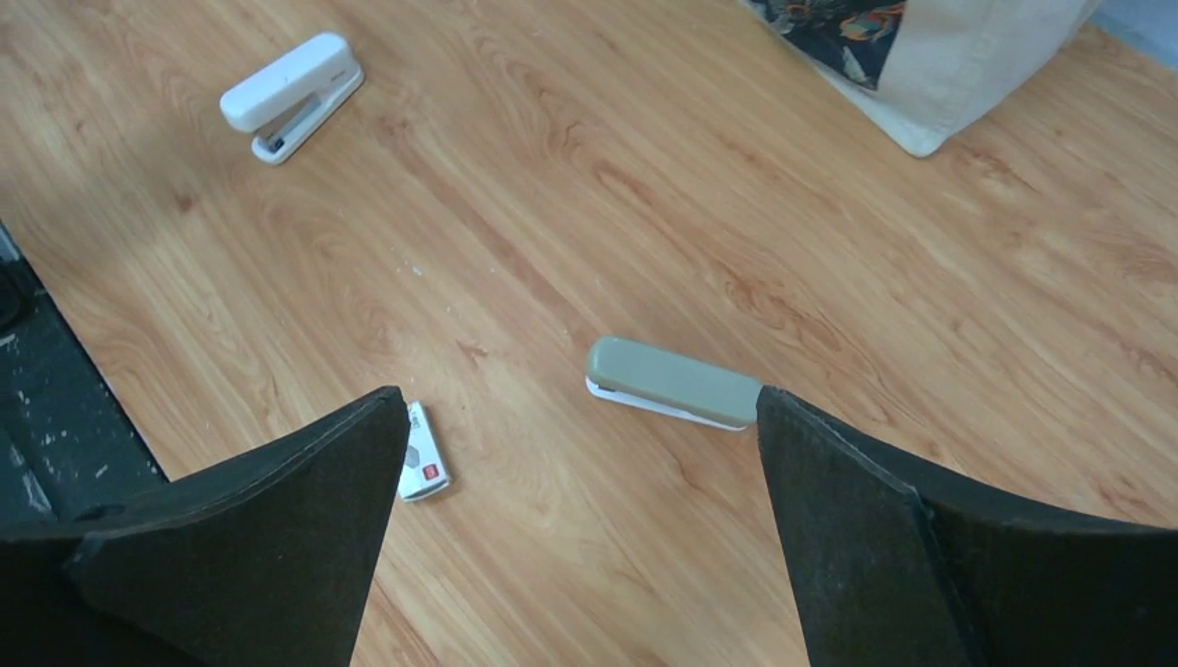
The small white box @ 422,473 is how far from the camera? 36.0 centimeters
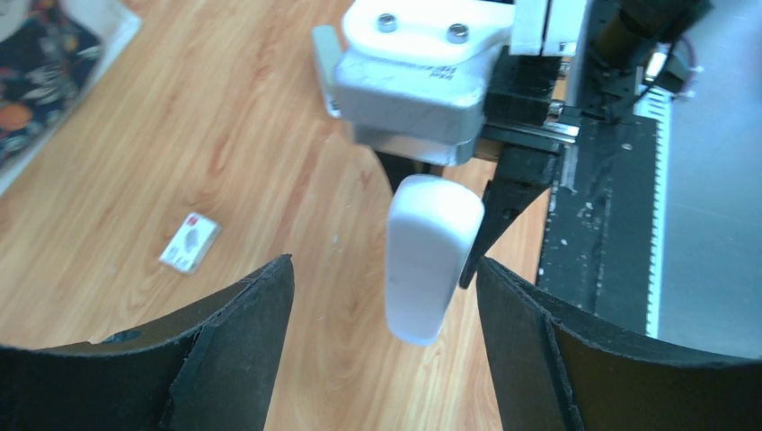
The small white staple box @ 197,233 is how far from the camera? 37.7 centimeters
